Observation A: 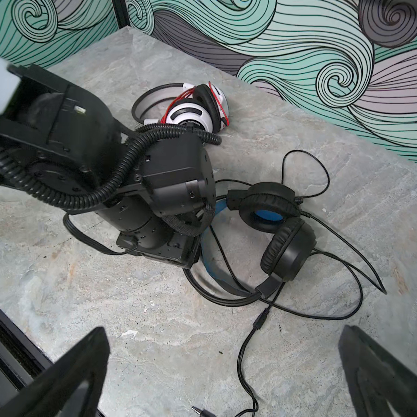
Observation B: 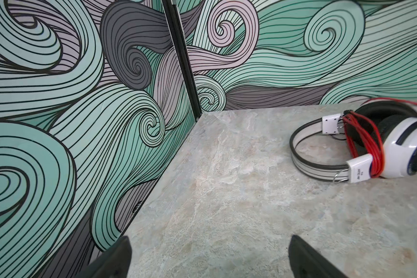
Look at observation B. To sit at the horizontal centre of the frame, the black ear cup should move left.
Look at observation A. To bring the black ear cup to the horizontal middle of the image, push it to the left.
